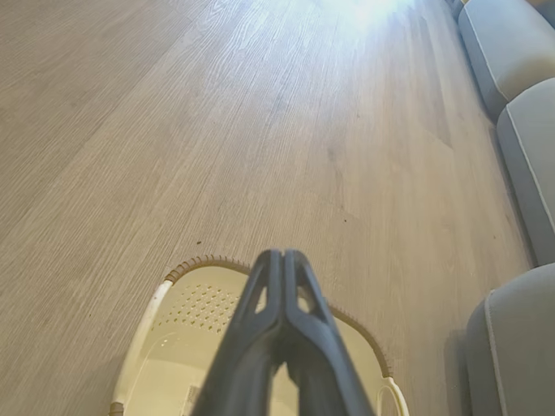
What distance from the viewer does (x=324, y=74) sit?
3.783 ft

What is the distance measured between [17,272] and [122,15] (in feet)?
1.950

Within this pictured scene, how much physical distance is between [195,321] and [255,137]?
44.6 cm

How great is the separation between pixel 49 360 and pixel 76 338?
0.113ft

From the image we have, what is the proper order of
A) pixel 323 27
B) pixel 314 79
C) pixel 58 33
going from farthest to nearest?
pixel 323 27 > pixel 314 79 > pixel 58 33

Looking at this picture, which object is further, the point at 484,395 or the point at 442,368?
the point at 442,368

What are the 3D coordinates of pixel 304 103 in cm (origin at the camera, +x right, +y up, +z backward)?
(6.8, 26.7, -100.8)

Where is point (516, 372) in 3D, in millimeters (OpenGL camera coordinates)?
(378, -261, -603)

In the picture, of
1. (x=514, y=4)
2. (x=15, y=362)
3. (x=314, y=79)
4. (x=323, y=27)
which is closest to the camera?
(x=15, y=362)

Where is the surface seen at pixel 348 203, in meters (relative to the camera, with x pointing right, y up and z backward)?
(0.155, 0.009, -0.870)

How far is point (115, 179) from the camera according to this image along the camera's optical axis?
23.91 inches

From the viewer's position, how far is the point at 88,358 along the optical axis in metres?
0.456

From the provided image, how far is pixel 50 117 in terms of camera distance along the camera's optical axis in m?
0.609

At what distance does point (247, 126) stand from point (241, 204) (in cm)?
21.1

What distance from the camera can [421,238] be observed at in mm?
950

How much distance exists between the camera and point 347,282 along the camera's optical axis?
2.411 ft

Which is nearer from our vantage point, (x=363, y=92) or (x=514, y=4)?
(x=363, y=92)

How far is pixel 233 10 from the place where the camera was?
1082 mm

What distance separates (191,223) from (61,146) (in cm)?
21.8

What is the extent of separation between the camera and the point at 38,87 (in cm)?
62.8

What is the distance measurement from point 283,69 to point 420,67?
2.875ft

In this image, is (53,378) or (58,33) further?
(58,33)

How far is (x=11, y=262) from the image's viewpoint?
1.555 ft
